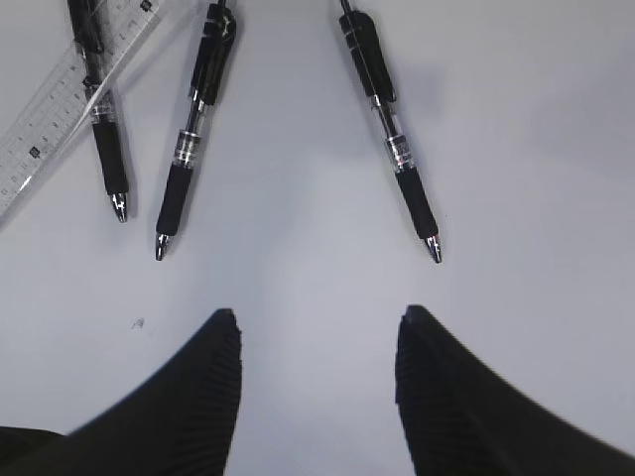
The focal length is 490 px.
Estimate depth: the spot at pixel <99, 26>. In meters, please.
Approximately 0.253 meters.
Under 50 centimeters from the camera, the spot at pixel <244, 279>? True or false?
True
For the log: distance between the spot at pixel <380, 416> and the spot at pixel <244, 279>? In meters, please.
Estimated: 0.114 meters.
